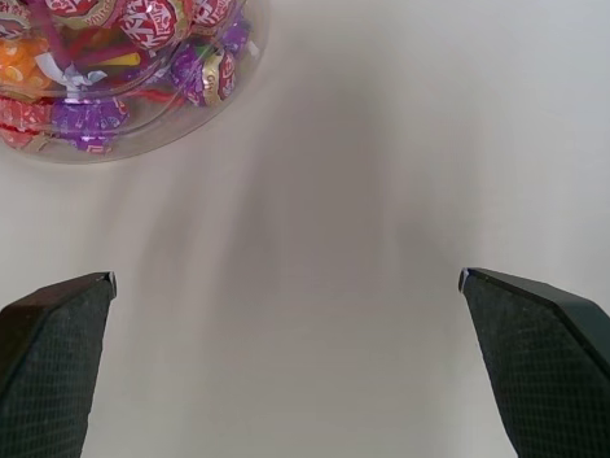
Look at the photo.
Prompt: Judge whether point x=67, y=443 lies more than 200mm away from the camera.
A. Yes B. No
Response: B

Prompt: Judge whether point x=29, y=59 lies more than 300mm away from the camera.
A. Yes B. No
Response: B

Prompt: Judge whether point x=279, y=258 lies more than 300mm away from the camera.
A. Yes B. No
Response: B

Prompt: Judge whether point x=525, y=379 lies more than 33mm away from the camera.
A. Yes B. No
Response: A

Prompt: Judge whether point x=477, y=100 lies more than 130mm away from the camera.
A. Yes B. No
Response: A

